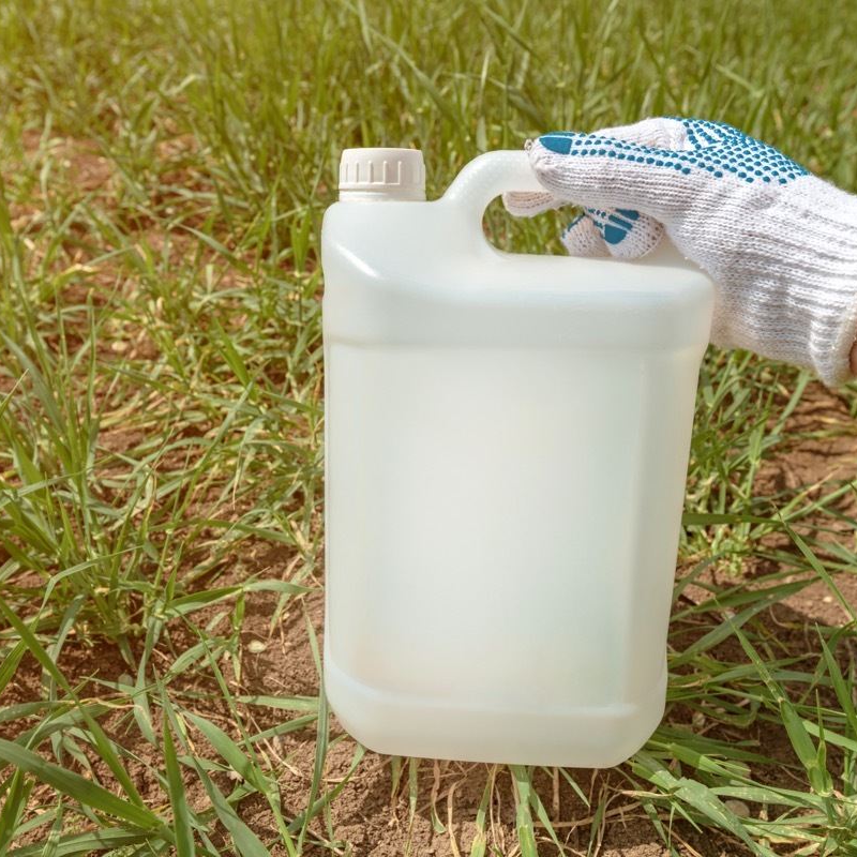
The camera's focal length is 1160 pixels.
What's the depth to the white knit glove at (732, 230) in metres? Just the number. Answer: 0.564
Is point (648, 652) less than 0.4 meters from the camera? Answer: No
For this image, determine the depth of the white screw cap at (382, 175). I need it in metres. Just the number. Answer: 0.549
